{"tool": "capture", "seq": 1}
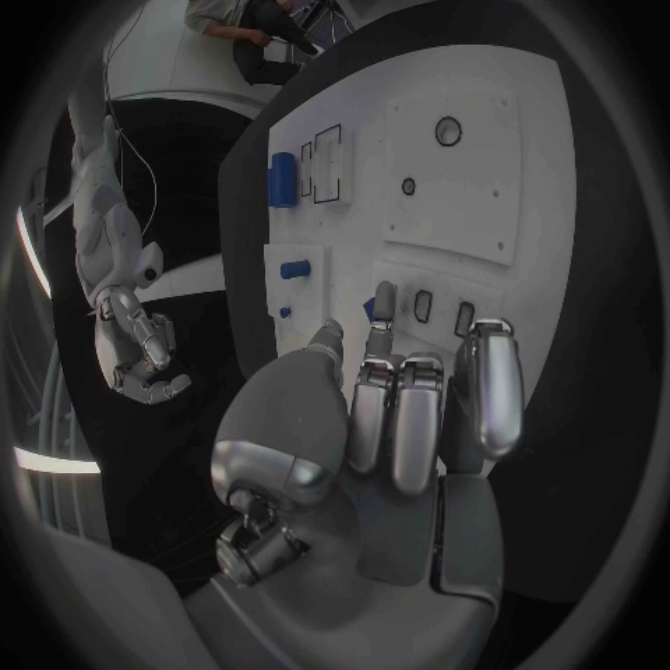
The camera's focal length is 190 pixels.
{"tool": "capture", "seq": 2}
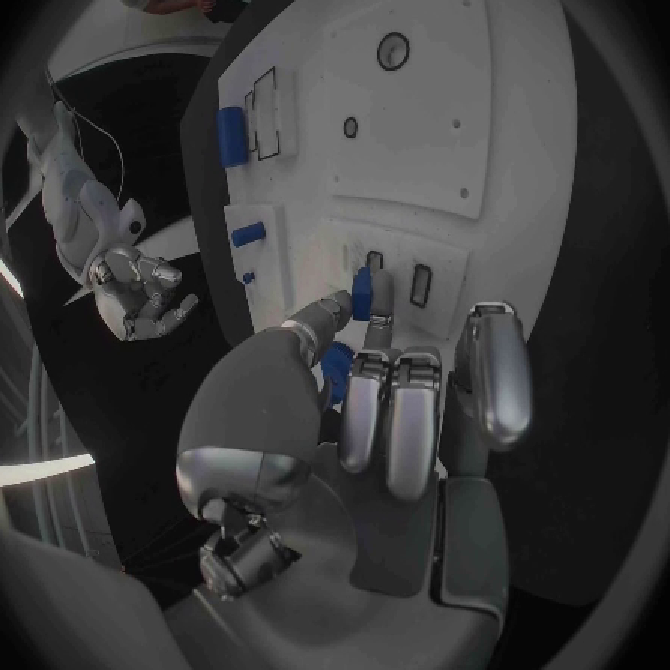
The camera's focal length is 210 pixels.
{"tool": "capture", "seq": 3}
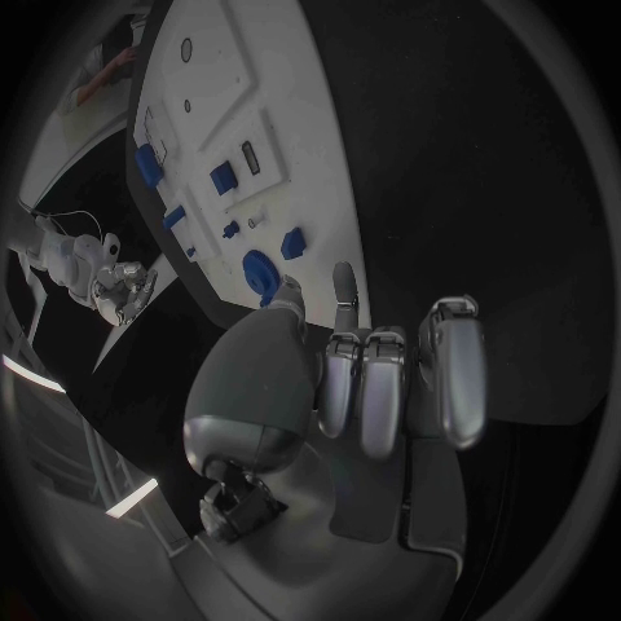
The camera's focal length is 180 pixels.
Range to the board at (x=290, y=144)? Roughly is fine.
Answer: 113 millimetres
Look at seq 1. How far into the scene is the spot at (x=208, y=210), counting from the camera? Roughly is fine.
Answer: 1084 millimetres
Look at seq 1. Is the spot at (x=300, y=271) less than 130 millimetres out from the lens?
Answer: No
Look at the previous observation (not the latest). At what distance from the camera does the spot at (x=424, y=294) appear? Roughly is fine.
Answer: 129 millimetres
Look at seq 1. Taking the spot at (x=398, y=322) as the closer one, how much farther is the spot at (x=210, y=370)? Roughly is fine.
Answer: 1027 millimetres
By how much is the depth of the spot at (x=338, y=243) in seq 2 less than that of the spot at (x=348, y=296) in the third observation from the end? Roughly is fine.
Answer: 60 millimetres
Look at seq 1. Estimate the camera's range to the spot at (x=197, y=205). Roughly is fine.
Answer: 1008 millimetres
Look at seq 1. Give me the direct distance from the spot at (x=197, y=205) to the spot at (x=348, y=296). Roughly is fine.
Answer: 1461 millimetres
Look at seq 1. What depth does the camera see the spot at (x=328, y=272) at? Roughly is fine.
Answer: 230 millimetres
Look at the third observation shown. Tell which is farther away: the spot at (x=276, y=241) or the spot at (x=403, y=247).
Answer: The spot at (x=276, y=241)
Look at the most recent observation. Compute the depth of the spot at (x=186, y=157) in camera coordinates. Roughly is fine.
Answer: 164 millimetres
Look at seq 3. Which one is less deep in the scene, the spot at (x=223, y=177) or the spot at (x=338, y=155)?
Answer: The spot at (x=338, y=155)
